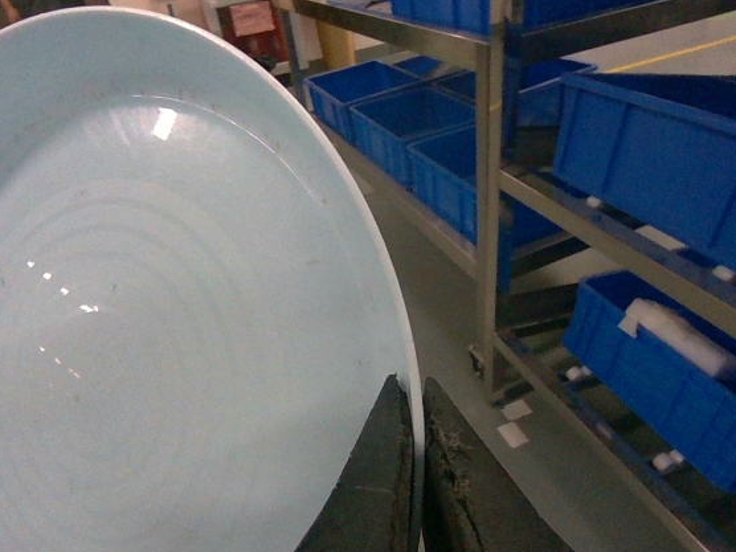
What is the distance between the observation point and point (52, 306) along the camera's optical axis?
0.462ft

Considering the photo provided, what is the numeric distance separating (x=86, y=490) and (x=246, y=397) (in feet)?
0.17

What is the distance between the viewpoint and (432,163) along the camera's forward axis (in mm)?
1384

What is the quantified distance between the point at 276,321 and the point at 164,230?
39 millimetres

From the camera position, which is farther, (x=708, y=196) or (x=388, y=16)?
(x=388, y=16)

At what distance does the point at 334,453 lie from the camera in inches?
4.15

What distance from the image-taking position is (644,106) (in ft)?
2.41

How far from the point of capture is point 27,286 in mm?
144

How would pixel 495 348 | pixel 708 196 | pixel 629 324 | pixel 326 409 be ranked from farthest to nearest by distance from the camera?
pixel 495 348 → pixel 629 324 → pixel 708 196 → pixel 326 409

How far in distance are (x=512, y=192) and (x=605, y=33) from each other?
36.1cm

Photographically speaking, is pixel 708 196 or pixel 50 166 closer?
pixel 50 166

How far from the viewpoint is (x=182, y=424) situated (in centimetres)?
12.4

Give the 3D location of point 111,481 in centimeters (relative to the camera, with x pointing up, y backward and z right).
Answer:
(-5.1, -13.0, -6.4)

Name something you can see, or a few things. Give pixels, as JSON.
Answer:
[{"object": "blue tray", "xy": [372, 88]}]

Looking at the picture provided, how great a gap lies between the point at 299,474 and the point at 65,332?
75mm

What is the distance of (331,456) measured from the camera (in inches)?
4.15

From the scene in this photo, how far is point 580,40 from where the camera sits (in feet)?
3.23

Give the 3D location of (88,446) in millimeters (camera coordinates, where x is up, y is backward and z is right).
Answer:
(-44, -134, -71)
